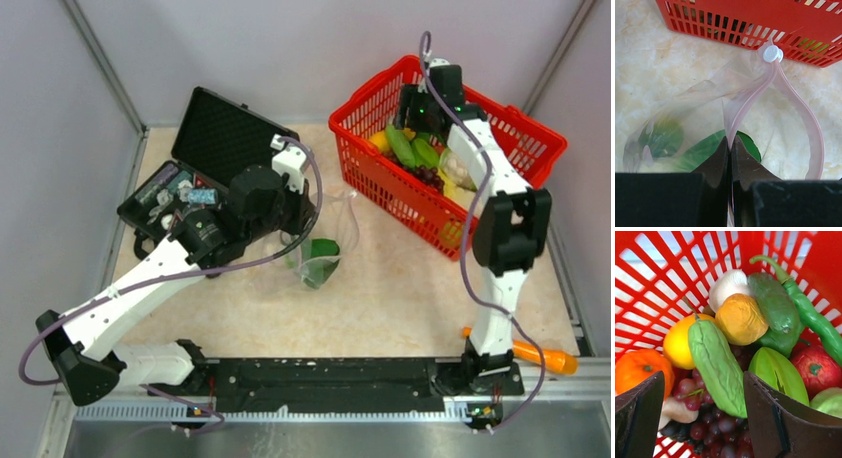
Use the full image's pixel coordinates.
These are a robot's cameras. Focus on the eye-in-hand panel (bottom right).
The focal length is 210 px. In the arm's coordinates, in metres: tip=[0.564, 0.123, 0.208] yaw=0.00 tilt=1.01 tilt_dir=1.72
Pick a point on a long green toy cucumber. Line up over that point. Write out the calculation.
Long green toy cucumber: pixel (716, 363)
Spot straight below the gripper: (717, 373)
Offset right in the image ≈ -0.001 m
Offset up in the image ≈ 0.010 m
Image right, in the arm's axes = (cos(yaw), sin(yaw)) = (cos(0.00), sin(0.00)) = (1.000, 0.000)
Image up, in the arm's axes = (-sin(yaw), cos(yaw)) = (0.000, 1.000)
Move = offset right × image right + offset up × image up = -0.001 × (1.000, 0.000) + 0.010 × (0.000, 1.000) = (-0.001, 0.010) m
Goal = tip + move = (0.564, 0.123) + (-0.001, 0.010) = (0.563, 0.133) m
Length of the move = √((-0.001)² + 0.010²) = 0.010 m
Lined up before the move (within 0.02 m)? 0.010 < 0.02, so yes
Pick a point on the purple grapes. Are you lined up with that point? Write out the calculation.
Purple grapes: pixel (712, 425)
Spot straight below the gripper: (717, 373)
Offset right in the image ≈ -0.015 m
Offset up in the image ≈ -0.065 m
Image right, in the arm's axes = (cos(yaw), sin(yaw)) = (cos(0.00), sin(0.00)) = (1.000, 0.000)
Image up, in the arm's axes = (-sin(yaw), cos(yaw)) = (0.000, 1.000)
Move = offset right × image right + offset up × image up = -0.015 × (1.000, 0.000) + (-0.065) × (0.000, 1.000) = (-0.015, -0.065) m
Goal = tip + move = (0.564, 0.123) + (-0.015, -0.065) = (0.549, 0.058) m
Length of the move = √((-0.015)² + (-0.065)²) = 0.067 m
Lined up (within 0.02 m)? 0.067 ≥ 0.02, so no
